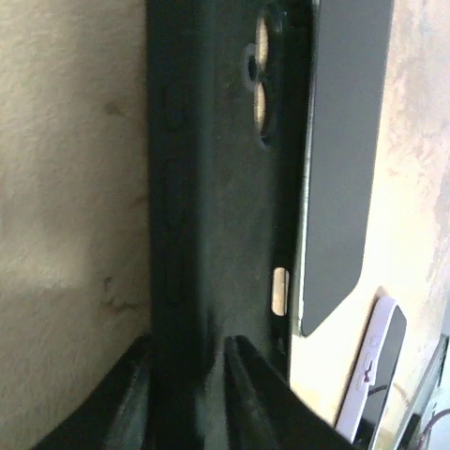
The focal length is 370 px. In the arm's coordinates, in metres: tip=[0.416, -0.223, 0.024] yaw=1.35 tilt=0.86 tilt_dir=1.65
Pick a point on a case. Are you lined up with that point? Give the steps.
Case: pixel (213, 187)
Spot straight below the gripper: (191, 355)
Gap right in the picture ≈ 0.013 m
Gap up in the picture ≈ 0.043 m
Picture right, in the arm's axes = (cos(yaw), sin(yaw)) = (cos(1.35), sin(1.35)) = (0.219, 0.976)
Picture up, in the arm's axes = (-sin(yaw), cos(yaw)) = (-0.976, 0.219)
Move = gap right * picture right + gap up * picture up = 0.013 * (0.219, 0.976) + 0.043 * (-0.976, 0.219) = (-0.039, 0.022) m
Goal = tip + move = (0.416, -0.223) + (-0.039, 0.022) = (0.377, -0.201) m
Length of the move = sqrt((-0.039)^2 + 0.022^2) = 0.045 m
Lined up (within 0.02 m)? 0.045 >= 0.02, so no
